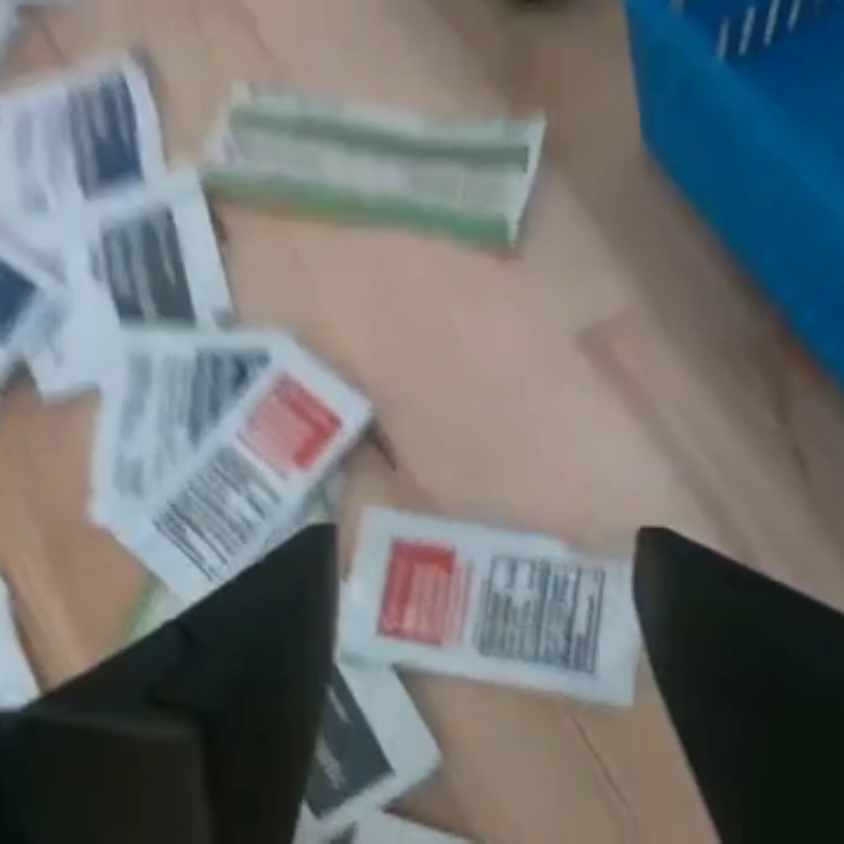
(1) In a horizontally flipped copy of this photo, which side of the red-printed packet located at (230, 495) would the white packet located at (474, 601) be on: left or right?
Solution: left
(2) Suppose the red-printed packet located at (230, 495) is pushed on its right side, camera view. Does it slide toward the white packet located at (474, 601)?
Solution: no
